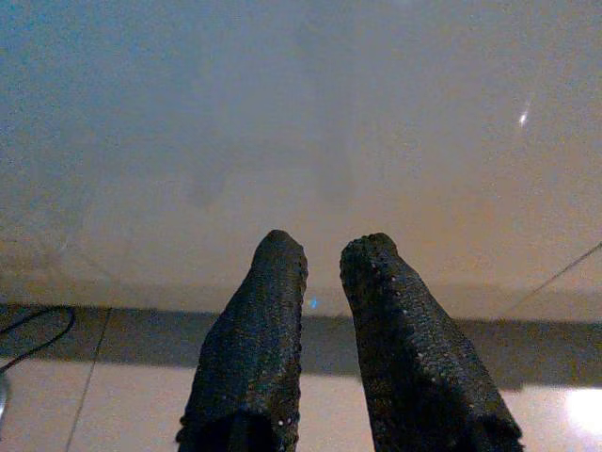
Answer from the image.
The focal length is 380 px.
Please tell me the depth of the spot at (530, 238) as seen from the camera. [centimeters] 34.3cm from the camera.
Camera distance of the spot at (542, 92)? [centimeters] It's roughly 19.7cm from the lens.
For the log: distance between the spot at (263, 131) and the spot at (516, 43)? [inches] 5.4in or so.
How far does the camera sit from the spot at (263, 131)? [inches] It's 9.0in away.
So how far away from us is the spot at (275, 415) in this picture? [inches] That's 2.2in.
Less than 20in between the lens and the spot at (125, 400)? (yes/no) no
